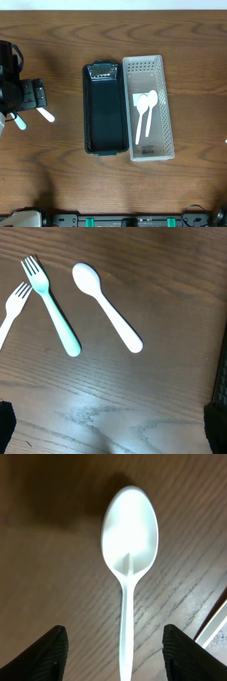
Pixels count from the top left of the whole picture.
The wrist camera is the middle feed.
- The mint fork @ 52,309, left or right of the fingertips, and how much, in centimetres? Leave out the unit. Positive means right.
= -8.3
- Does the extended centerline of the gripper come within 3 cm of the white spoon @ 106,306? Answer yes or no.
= Yes.
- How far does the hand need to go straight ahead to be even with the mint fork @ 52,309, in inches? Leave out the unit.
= 9.0
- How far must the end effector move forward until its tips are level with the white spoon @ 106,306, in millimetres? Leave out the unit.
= 229
